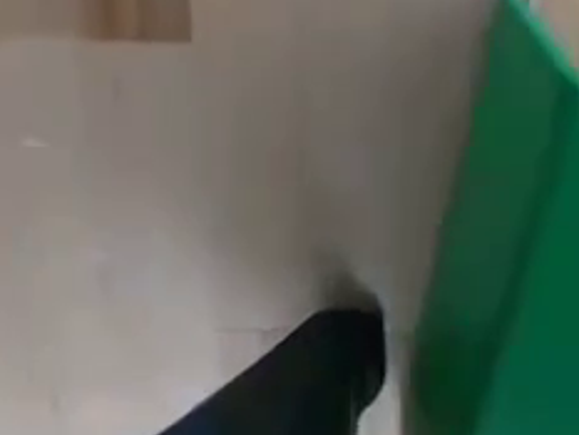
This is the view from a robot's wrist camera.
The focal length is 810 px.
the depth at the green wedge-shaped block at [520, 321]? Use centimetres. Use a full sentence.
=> The distance between the lens and the green wedge-shaped block at [520, 321] is 7.8 cm.
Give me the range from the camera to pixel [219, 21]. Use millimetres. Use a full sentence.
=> The distance between the lens and pixel [219, 21] is 81 mm.
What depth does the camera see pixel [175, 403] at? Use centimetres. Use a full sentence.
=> The camera is separated from pixel [175, 403] by 10.7 cm.
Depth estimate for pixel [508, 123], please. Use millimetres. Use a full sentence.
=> From where the picture was taken, pixel [508, 123] is about 77 mm away.
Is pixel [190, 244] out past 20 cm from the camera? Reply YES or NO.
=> NO.
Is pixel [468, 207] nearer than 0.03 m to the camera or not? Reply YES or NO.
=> NO.
